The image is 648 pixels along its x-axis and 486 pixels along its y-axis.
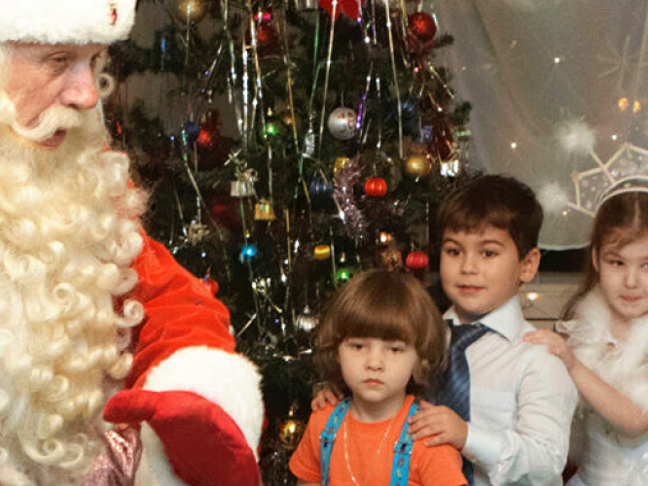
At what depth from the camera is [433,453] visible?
3006 millimetres

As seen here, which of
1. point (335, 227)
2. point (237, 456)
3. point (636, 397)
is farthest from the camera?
point (335, 227)

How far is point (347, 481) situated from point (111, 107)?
63.3 inches

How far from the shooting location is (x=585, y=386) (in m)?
3.22

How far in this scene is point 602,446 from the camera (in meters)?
3.37

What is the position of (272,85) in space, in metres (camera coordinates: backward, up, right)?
(-4.03, 0.45, -0.14)

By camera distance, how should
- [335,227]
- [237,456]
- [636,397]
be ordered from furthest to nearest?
[335,227] > [636,397] > [237,456]

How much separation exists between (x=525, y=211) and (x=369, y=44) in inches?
37.8

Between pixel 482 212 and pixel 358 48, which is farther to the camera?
pixel 358 48

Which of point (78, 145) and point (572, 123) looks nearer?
point (78, 145)

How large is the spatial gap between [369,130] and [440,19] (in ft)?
2.21

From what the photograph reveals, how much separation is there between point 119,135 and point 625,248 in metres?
1.52

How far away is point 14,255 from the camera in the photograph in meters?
1.83

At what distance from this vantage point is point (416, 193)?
3961 mm

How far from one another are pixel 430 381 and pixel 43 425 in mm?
1492

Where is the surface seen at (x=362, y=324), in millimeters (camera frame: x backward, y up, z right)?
(-3026, -177, 84)

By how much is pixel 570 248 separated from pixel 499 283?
1279 millimetres

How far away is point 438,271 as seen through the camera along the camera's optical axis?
12.6ft

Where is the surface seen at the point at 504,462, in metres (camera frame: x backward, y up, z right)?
(-3.04, -0.48, 0.40)

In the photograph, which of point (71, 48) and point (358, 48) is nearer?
point (71, 48)

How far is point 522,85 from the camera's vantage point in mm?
4507

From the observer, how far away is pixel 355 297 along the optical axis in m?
3.05

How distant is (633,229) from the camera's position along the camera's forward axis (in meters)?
3.36
